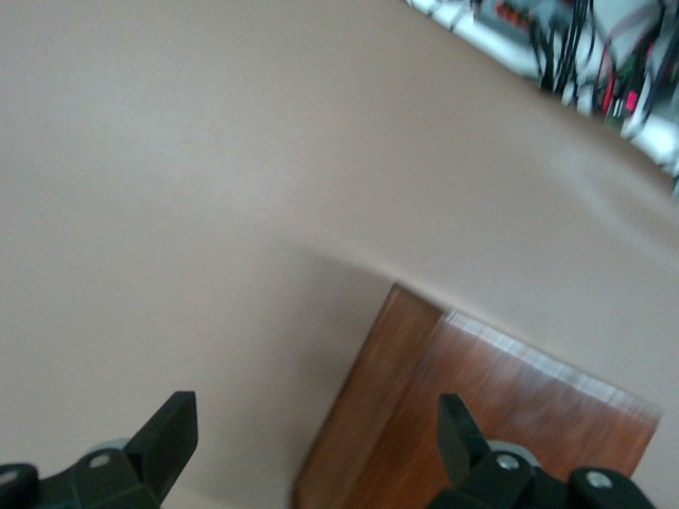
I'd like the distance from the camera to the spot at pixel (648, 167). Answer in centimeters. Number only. 62.1
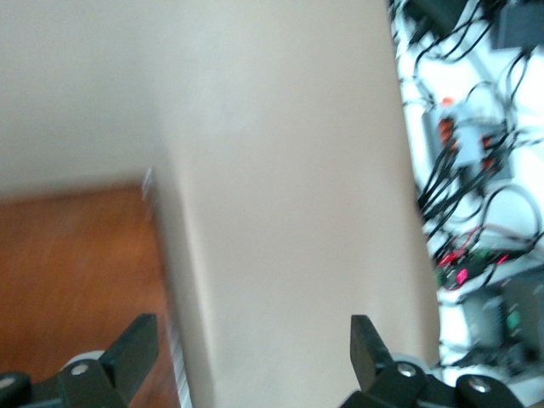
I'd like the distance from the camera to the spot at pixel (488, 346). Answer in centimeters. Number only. 48.9
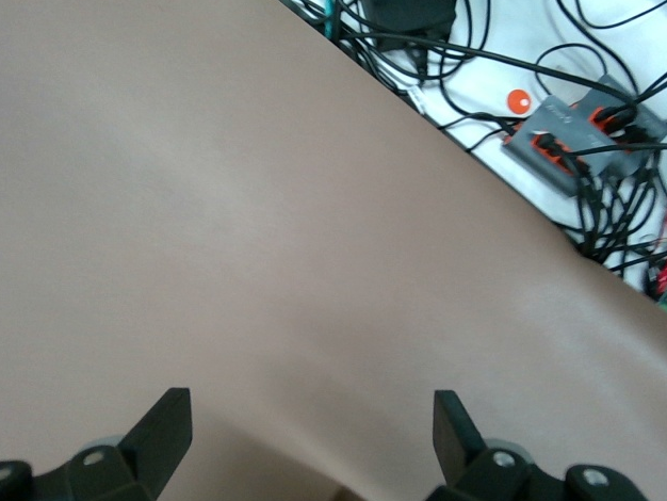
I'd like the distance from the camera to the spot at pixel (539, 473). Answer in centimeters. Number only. 10.4
